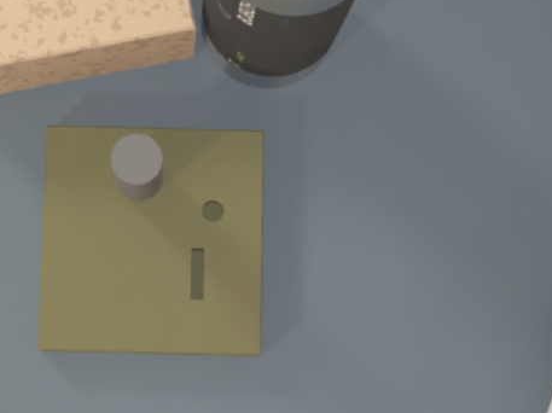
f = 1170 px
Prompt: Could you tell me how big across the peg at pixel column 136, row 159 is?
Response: Around 1.5 cm.

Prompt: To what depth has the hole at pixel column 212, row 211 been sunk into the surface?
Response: Around 0.5 cm.

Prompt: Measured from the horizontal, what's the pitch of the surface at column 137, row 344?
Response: Around 1 deg.

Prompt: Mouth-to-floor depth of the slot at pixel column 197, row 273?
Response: Around 0.7 cm.

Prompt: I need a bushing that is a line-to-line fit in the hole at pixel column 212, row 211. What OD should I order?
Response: Around 0.7 cm.

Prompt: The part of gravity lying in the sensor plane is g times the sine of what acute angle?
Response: Around 10 deg.

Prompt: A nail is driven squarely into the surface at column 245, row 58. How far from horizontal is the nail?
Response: Around 0 deg.

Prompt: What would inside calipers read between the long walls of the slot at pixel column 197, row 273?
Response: Around 0.4 cm.

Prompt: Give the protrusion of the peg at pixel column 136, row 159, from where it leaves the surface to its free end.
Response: Around 3.2 cm.

